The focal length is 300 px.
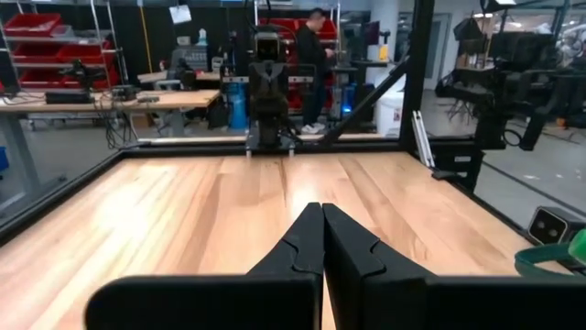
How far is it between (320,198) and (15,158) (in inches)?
111.27

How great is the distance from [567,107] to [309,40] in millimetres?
4039

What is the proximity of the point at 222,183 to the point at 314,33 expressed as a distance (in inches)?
167.22

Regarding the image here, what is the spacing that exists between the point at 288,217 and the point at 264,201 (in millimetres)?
70

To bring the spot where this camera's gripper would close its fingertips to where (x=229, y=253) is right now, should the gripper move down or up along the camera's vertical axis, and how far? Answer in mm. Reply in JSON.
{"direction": "down", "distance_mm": 92}

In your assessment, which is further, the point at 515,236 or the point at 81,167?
the point at 81,167

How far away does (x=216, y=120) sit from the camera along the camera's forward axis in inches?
90.48

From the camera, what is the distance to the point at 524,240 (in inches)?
16.26

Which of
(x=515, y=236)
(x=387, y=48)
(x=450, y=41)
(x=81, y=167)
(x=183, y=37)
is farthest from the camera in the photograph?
(x=450, y=41)

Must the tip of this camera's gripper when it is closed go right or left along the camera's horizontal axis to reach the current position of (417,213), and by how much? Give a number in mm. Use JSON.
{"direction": "right", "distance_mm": 192}

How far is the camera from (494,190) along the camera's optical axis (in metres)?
2.538

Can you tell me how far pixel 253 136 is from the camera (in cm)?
81.6

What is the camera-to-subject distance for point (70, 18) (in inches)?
168.08

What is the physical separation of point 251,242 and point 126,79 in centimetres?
513.0

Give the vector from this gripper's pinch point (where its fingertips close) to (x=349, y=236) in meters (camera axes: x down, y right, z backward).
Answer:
(-0.001, 0.004, 0.033)

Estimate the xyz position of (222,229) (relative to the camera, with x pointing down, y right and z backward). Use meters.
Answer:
(0.091, -0.108, -0.435)

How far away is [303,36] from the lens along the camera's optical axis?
4.267 meters

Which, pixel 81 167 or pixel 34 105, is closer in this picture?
pixel 34 105

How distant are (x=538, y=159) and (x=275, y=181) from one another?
3.857 meters

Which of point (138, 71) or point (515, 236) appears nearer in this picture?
point (515, 236)

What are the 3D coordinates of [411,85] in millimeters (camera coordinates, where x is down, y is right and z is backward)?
(-204, 289, -733)

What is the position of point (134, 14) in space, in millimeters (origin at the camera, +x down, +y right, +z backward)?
(-2306, -2425, -4410)

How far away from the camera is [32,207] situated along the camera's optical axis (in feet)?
1.516

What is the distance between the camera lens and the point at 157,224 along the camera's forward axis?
44.7 cm

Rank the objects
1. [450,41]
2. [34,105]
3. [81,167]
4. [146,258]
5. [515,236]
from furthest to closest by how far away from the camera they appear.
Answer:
1. [450,41]
2. [81,167]
3. [34,105]
4. [515,236]
5. [146,258]

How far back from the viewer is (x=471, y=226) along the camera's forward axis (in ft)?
1.471

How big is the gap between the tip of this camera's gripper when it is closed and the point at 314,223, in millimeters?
24
